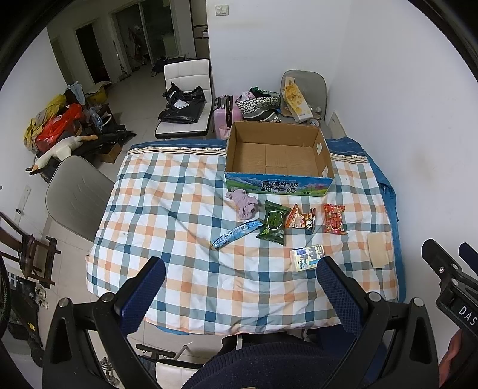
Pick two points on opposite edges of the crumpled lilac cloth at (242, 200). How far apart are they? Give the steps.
Actual span ≈ 10.4 cm
Edges: (236, 189), (253, 217)
Span in the image = √((253 − 236)² + (217 − 189)²) = 33 px
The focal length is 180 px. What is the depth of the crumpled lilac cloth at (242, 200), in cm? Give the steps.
Distance = focal length × actual span ÷ span in the image = 180 × 10.4 ÷ 33 = 56.7 cm
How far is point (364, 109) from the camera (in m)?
0.792
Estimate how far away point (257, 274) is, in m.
0.490
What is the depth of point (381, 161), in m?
0.703
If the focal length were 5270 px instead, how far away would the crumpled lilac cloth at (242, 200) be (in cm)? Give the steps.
Distance = focal length × actual span ÷ span in the image = 5270 × 10.4 ÷ 33 = 1660.8 cm
